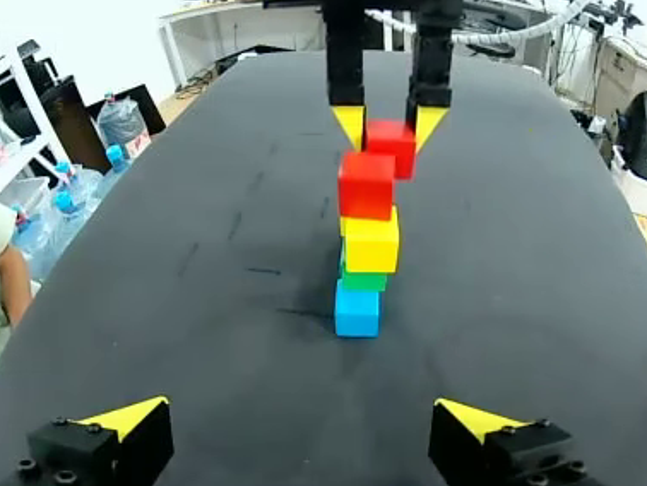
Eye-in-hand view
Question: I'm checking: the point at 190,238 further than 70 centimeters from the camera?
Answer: No

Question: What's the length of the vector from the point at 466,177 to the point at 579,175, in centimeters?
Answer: 17.6 centimeters

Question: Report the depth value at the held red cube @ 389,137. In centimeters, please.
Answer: 21.3 centimeters

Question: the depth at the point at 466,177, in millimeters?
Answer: 382 millimeters

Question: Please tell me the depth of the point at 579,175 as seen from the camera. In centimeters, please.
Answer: 38.2 centimeters

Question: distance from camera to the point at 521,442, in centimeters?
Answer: 6.2 centimeters

